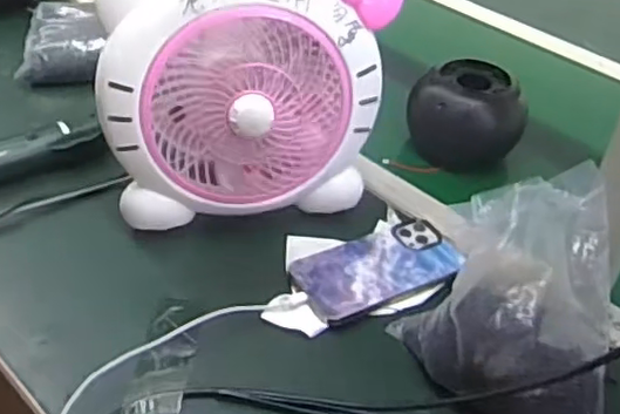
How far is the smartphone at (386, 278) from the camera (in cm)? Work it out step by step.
Opposite edges: (307, 303), (454, 245)
True size parallel to the image plane ~ 14.8 cm
Apparent size = sqrt((454 - 307)**2 + (303 - 245)**2) = 158 px
Focal length ~ 730 px
Distance from the camera = focal length * true size / apparent size = 730 * 14.8 / 158 = 68.4 cm
